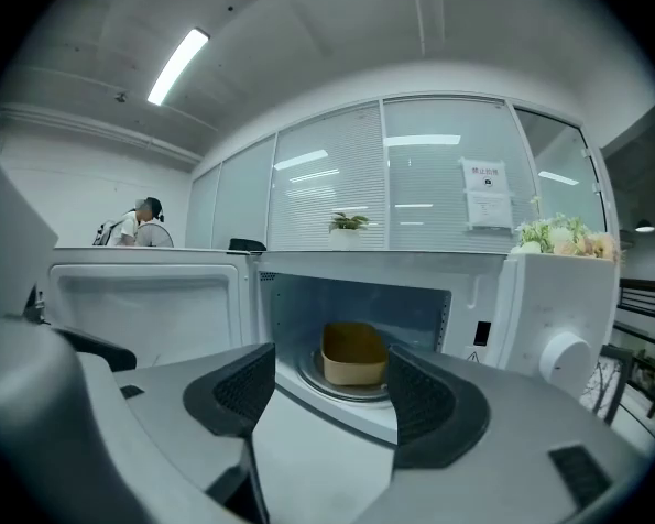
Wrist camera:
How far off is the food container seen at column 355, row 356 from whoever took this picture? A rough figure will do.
It's about 32 cm away.
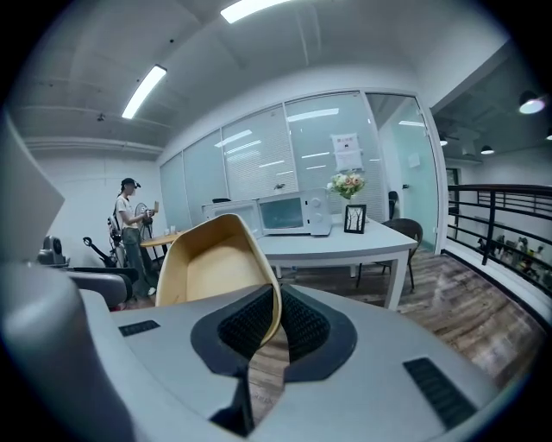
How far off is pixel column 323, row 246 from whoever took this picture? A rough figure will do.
It's about 54 cm away.
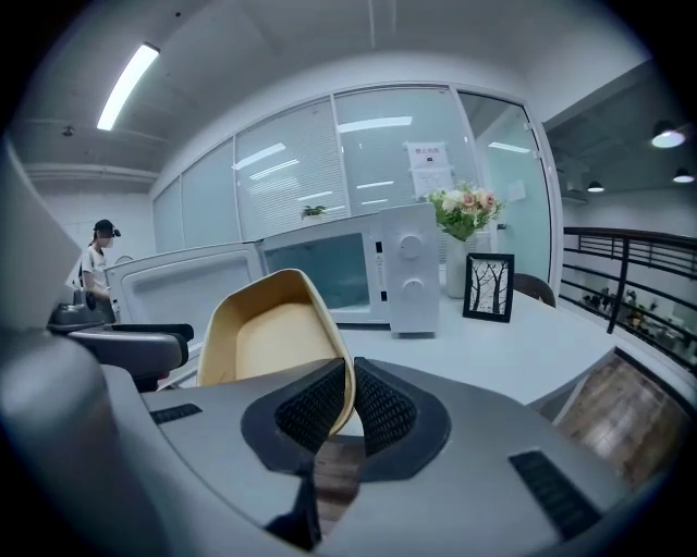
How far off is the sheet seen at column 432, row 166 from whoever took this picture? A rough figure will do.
It's about 108 cm away.
